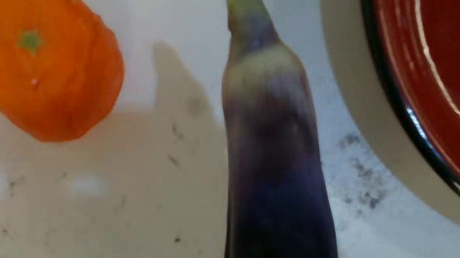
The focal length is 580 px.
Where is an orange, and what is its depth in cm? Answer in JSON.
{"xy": [43, 62], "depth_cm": 22.3}
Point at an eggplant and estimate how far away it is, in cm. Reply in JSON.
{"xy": [277, 216], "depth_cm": 15.2}
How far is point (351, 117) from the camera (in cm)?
26.6
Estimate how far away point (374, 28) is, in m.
0.23
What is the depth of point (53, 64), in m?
0.22
